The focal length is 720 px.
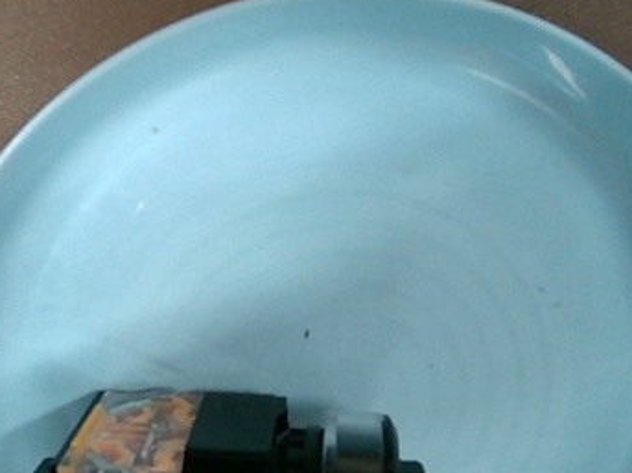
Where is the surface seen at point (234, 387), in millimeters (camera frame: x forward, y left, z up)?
(162, 19, -35)

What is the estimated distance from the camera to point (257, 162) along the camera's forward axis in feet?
0.49

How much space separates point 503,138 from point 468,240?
0.02m

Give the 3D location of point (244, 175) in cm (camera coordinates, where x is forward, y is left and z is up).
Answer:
(15.0, 1.5, 1.3)

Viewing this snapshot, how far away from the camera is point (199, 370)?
160 millimetres

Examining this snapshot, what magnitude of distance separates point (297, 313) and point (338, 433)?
0.03 metres

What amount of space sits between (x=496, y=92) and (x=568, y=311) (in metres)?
0.06

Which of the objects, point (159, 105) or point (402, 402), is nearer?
point (159, 105)

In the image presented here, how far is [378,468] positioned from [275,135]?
0.228 feet

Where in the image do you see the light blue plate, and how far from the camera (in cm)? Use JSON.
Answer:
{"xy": [415, 218], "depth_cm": 15.8}

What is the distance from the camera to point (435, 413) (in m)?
0.17

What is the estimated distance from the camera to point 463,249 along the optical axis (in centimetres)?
16.1

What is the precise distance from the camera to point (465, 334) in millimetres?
167

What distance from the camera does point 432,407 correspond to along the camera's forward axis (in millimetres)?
170

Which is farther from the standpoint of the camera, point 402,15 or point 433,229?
point 433,229

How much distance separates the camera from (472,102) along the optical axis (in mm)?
151

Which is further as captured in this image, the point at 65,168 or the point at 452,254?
the point at 452,254

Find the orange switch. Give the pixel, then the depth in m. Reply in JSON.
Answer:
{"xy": [205, 466], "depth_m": 0.131}

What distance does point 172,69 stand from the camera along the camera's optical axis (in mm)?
138
